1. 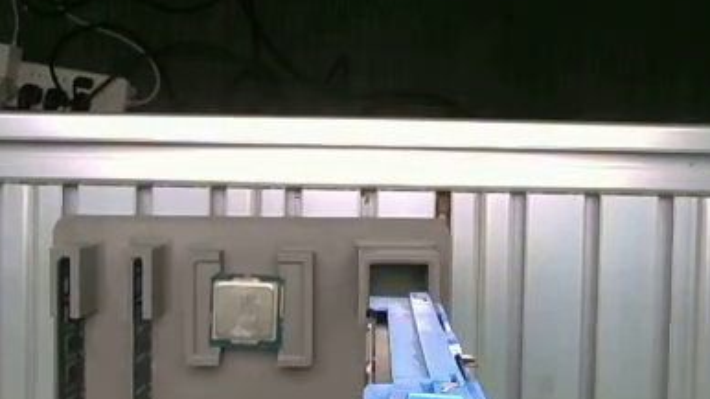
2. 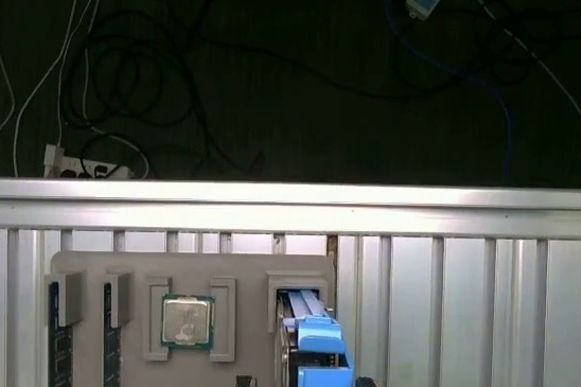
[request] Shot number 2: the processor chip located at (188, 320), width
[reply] 0.035 m
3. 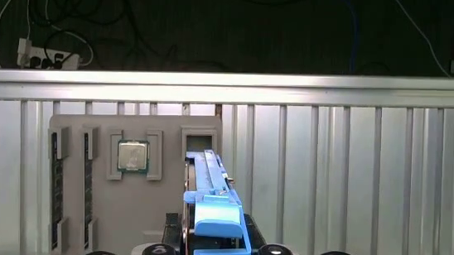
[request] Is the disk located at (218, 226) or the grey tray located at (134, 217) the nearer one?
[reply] the disk
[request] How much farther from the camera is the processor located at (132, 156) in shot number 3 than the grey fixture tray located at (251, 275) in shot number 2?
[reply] 0.075 m
